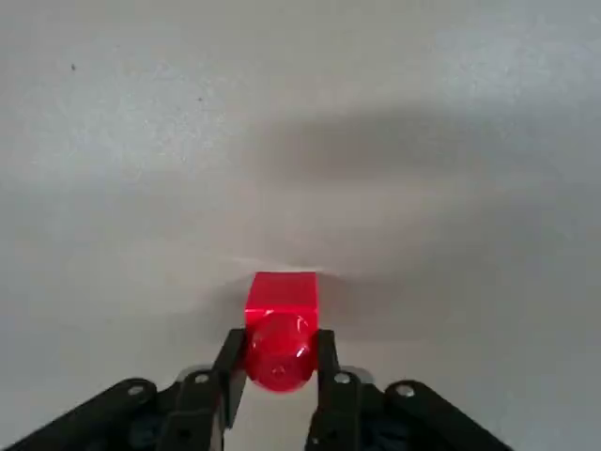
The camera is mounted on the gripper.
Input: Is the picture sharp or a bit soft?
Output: It is a bit soft, with little fine detail on the plain surface.
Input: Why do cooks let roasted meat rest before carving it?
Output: Resting helps the meat hold on to its juices, so less runs out when it is cut.
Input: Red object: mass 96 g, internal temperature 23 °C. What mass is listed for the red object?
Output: The red object's mass is listed as 96 g.
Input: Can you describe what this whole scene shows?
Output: A black two-fingered gripper reaches in from the bottom edge with a shiny red object between its fingertips. Behind it is a plain, pale grey surface with soft shadows and a couple of tiny dark specks.
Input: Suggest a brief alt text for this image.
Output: Gripper and red object over pale surface
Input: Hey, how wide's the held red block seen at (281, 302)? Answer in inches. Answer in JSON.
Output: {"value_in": 1}
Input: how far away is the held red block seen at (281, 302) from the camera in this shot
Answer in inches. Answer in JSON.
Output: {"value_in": 6}
